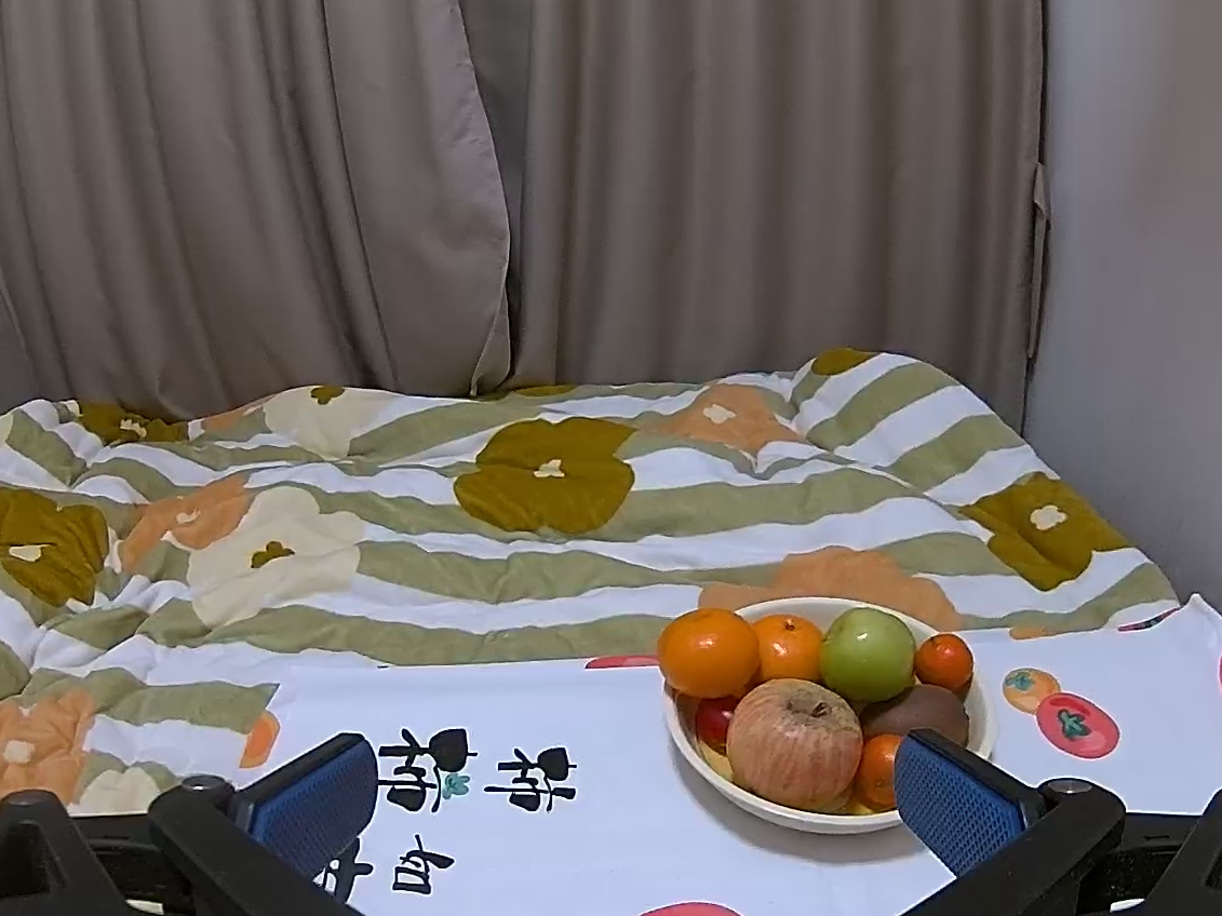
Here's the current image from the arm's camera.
Could you work out how the green apple located at [865, 652] must move to reach the wrinkled red apple located at [795, 742], in terms of the camera's left/right, up/down and forward/back?
1: 4.9 cm to the left, 3.9 cm down and 4.5 cm back
2: 4.9 cm to the left, 3.9 cm up and 4.5 cm back
3: 4.9 cm to the right, 3.9 cm up and 4.5 cm back
4: 4.9 cm to the right, 3.9 cm down and 4.5 cm back
1: 4.9 cm to the left, 3.9 cm down and 4.5 cm back
Which direction, right or left, gets the white printed cloth located at [539, 888] over to the cream bowl located at [805, 816]?
1: left
2: right
2: right
The green apple located at [865, 652] is the goal: which vertical direction on screen gets the cream bowl located at [805, 816] there?
1: up
2: down
1: up
Is the wrinkled red apple located at [795, 742] too wide to fit between the fingers when they open to 9 cm?
1: No
2: Yes
1: No
